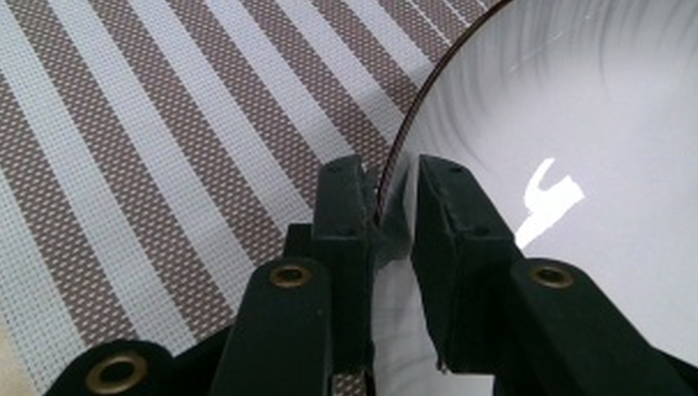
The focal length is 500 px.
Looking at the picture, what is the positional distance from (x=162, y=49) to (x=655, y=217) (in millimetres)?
163

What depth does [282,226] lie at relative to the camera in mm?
144

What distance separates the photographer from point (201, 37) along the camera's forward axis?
0.546 feet

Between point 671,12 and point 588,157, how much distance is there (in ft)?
0.143

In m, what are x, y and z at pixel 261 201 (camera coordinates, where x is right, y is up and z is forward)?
(-0.026, -0.001, 0.146)

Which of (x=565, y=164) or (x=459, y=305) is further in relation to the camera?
(x=565, y=164)

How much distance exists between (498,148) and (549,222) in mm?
28

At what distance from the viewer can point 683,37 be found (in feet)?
0.447

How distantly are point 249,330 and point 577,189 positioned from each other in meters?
0.115

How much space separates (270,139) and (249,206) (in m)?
0.023

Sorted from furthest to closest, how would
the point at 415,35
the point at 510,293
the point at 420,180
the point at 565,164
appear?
the point at 415,35
the point at 565,164
the point at 420,180
the point at 510,293

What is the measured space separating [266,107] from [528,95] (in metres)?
0.079

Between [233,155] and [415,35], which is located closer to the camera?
[233,155]

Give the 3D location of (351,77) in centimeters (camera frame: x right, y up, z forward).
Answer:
(0.1, 4.1, 16.9)

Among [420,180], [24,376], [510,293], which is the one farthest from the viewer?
[24,376]

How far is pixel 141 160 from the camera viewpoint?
0.146 metres

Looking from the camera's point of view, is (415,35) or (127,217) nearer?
(127,217)

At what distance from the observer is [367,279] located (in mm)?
78

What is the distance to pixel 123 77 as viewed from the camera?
156 mm

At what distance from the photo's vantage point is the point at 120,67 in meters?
0.157

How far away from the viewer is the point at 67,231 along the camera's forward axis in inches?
5.30

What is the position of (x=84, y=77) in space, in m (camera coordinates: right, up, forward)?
(-0.083, 0.038, 0.154)

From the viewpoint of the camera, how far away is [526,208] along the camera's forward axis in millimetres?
137
